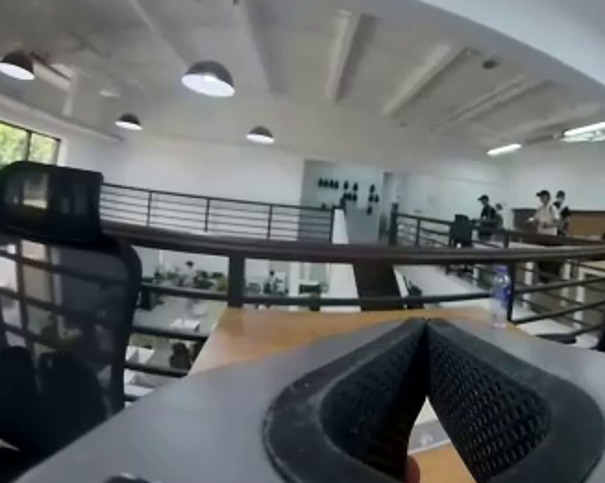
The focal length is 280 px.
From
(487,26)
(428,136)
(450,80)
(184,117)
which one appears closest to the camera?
(487,26)

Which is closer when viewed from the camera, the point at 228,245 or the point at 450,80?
the point at 228,245

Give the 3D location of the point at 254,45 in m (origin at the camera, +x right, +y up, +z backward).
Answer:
(-0.966, 2.953, -3.930)

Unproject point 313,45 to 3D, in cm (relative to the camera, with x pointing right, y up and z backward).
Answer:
(-3.6, 315.5, -401.5)

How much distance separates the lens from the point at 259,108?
5.851 metres

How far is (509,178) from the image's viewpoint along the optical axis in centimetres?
500.9

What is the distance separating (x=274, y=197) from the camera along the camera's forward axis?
632.2 centimetres

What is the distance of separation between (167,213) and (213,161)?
1551mm

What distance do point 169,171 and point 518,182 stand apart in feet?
25.528

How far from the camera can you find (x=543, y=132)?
371.3cm

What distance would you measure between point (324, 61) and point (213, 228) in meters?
4.149

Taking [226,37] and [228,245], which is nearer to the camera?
[228,245]

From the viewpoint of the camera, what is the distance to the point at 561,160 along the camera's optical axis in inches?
150.43

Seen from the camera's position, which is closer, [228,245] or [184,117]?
[228,245]

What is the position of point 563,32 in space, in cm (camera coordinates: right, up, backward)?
(150.0, 127.7, -88.4)

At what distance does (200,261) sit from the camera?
577.1 centimetres

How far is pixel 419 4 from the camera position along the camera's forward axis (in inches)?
36.72

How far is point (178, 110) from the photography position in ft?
19.527

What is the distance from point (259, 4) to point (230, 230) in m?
4.473

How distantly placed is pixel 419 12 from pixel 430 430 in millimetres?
1564

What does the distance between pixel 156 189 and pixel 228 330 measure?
643.1cm

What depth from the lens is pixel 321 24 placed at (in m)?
3.445

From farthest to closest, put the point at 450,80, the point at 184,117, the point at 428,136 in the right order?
the point at 184,117 → the point at 428,136 → the point at 450,80
